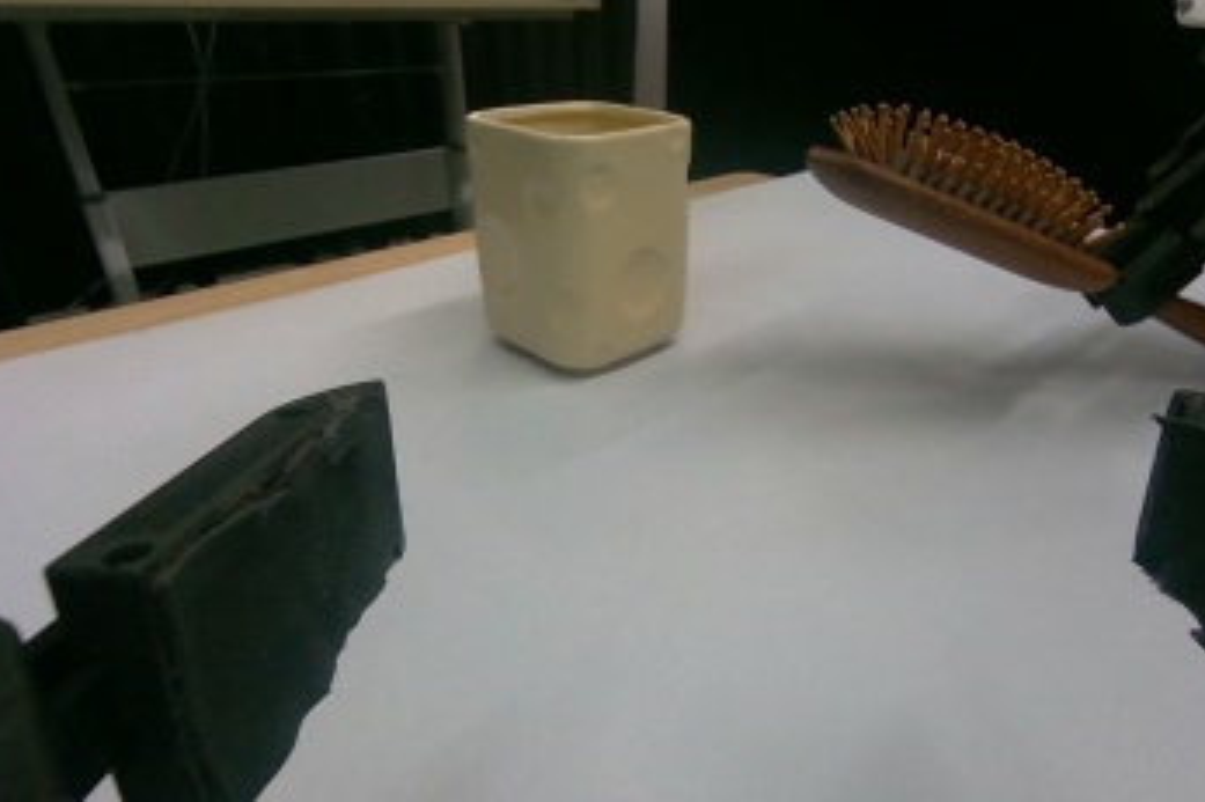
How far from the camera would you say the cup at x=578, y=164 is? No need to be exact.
30 centimetres
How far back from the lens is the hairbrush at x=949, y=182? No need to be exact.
30 centimetres
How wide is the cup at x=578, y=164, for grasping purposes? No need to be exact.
10 centimetres
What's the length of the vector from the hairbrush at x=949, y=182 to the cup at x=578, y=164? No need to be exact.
15 centimetres
